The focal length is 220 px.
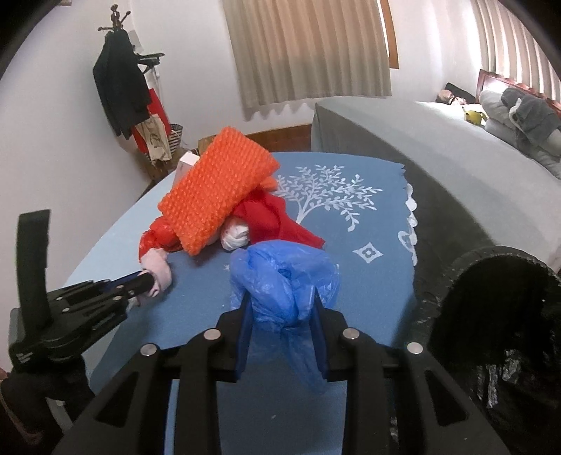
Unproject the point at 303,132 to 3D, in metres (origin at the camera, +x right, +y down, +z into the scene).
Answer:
(0.232, -1.099, 2.029)

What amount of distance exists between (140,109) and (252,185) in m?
1.218

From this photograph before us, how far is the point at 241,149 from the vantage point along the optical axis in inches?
8.99

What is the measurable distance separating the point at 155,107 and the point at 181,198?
54.40 inches

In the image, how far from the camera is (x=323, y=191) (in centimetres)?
33.2

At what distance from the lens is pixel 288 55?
1422 mm

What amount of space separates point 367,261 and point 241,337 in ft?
0.588

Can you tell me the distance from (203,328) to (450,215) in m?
0.558

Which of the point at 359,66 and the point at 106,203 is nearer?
the point at 106,203

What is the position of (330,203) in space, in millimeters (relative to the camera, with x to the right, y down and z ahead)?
(72, -52, 306)

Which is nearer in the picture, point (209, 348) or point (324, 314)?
point (209, 348)

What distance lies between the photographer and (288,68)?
1519mm

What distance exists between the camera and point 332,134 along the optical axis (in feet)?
4.154

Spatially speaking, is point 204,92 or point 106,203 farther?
point 204,92

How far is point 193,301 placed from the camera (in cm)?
21.9

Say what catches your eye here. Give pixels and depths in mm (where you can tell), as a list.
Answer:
- bunched blue plastic bag [284, 276]: 126 mm
- white wad [236, 236]: 243 mm
- black trash bag [491, 315]

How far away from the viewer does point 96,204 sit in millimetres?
947

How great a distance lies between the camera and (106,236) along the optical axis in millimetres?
375
